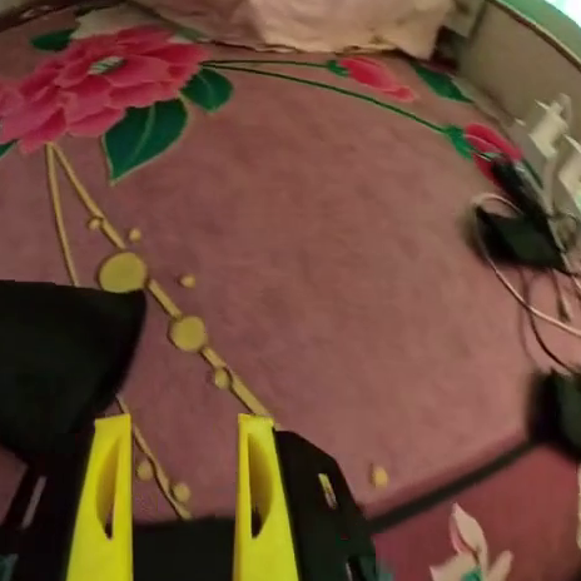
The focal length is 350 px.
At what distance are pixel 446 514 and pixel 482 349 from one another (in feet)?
0.572

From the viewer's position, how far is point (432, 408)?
32.1 centimetres

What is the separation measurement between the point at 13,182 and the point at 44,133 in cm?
11.5

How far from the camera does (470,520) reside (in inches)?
10.94

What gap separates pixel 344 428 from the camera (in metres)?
0.293

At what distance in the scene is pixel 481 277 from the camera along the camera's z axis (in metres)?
0.421

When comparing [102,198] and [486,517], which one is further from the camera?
[102,198]

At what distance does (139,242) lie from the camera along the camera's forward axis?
0.358m

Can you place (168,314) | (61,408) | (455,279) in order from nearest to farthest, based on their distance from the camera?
(61,408) < (168,314) < (455,279)

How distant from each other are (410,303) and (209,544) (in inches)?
11.81

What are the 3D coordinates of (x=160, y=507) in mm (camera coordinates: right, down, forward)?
(-98, 168, 226)

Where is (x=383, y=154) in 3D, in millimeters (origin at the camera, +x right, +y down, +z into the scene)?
(136, -194, 504)

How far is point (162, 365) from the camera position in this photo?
290mm

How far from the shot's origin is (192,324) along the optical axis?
31.5 cm

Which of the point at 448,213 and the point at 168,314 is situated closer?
the point at 168,314

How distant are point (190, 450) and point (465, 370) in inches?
11.20

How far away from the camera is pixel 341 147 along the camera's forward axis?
0.494m

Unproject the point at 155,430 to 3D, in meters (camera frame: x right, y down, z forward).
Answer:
(-0.110, 0.112, 0.259)

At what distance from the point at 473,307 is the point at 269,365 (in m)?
0.249

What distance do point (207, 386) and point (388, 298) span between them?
0.669 feet

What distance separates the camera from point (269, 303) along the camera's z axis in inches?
13.39

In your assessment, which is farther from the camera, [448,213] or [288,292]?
[448,213]

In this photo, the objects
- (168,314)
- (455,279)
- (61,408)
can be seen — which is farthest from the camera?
(455,279)
